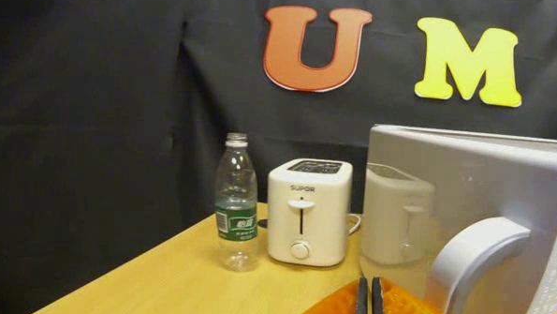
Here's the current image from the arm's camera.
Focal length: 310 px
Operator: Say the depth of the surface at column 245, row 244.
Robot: Approximately 0.403 metres.
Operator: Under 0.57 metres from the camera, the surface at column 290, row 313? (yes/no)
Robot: Yes.
